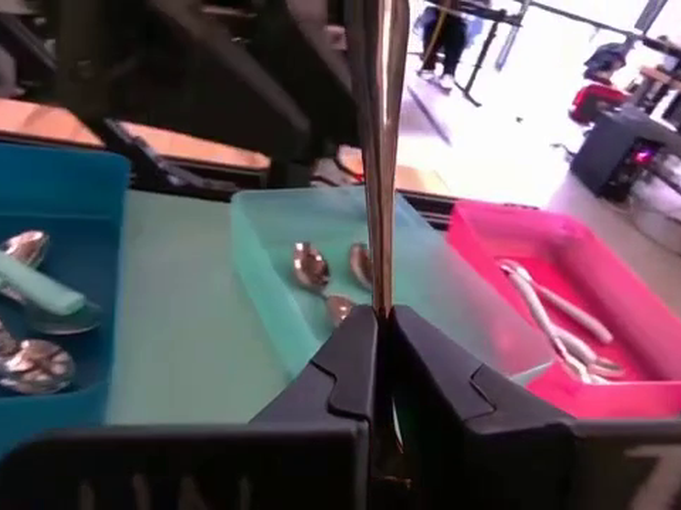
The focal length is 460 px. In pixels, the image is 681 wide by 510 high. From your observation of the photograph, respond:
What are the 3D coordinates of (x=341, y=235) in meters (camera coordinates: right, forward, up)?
(0.001, 0.510, 0.021)

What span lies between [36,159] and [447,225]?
0.447m

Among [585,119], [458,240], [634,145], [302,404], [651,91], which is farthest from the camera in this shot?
[585,119]

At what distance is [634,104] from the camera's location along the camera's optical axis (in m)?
3.415

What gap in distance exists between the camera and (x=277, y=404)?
64 mm

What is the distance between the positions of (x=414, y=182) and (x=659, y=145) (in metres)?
3.117

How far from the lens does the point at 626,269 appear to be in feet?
1.677

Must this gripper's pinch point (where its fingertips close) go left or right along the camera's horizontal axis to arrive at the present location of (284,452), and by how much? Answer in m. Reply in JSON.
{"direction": "left", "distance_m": 0.017}

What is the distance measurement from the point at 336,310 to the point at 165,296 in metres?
0.145

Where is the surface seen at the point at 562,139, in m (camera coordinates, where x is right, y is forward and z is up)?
(1.863, 3.839, 0.969)

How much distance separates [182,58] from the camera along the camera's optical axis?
0.128 metres

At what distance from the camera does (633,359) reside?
0.482 meters

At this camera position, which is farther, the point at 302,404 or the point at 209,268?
the point at 209,268

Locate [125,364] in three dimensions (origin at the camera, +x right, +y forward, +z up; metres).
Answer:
(-0.153, 0.331, -0.078)

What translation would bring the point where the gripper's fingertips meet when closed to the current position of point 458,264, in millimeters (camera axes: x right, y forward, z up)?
(105, 351, 9)

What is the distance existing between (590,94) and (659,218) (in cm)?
163.1

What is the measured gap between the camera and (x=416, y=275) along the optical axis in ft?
1.634

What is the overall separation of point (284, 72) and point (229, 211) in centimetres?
35.6

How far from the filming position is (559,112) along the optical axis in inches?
174.85

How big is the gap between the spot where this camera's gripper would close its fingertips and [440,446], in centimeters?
4.0

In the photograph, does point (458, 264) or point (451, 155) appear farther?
point (451, 155)

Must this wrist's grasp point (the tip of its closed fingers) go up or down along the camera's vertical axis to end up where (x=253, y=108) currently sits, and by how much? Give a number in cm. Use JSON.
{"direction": "up", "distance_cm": 5.7}

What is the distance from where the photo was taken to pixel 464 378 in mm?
71

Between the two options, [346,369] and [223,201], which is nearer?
[346,369]

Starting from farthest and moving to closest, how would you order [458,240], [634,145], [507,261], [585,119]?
[585,119], [634,145], [507,261], [458,240]

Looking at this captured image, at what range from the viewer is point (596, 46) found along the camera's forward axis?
4174 millimetres

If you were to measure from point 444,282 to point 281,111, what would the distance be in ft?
1.295
